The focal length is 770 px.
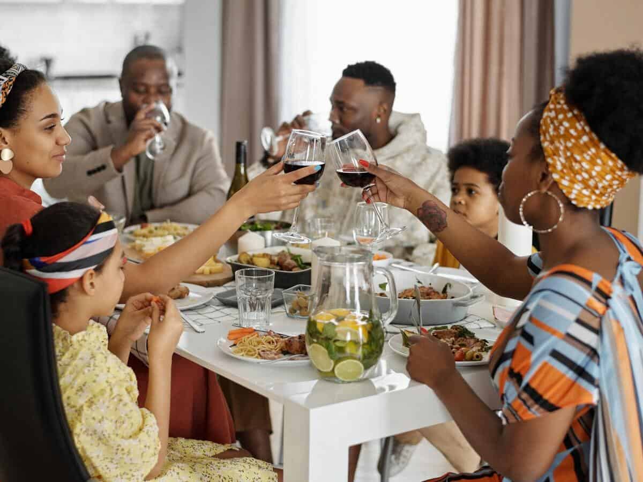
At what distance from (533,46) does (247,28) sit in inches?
103

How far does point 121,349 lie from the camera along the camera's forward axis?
5.17 ft

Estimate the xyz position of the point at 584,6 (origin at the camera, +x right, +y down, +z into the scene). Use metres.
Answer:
(1.06, -0.94, 3.10)

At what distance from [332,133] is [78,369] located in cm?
232

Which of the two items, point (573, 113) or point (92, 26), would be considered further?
point (92, 26)

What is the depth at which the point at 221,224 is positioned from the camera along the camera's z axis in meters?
1.70

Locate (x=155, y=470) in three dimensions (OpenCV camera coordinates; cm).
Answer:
(-30, 41, 138)

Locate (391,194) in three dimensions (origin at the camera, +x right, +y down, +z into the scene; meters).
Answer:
(0.16, -0.11, 1.78)

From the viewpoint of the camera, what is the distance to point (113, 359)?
129 cm

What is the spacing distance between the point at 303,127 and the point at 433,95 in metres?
1.29

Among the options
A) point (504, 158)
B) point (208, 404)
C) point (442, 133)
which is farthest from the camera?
point (442, 133)

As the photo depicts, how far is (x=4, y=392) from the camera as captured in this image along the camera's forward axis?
1.19 meters

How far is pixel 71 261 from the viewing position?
128cm

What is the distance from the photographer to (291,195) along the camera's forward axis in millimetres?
1681

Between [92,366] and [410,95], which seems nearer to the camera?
[92,366]

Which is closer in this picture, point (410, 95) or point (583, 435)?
point (583, 435)

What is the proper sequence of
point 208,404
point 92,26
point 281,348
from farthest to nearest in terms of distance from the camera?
point 92,26
point 208,404
point 281,348

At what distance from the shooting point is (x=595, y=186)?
119 centimetres

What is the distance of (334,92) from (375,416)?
2358mm

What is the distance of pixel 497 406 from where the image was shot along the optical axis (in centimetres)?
144

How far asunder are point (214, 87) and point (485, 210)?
364 cm

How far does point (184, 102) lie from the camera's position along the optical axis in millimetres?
5809

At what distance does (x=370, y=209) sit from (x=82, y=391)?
928 millimetres
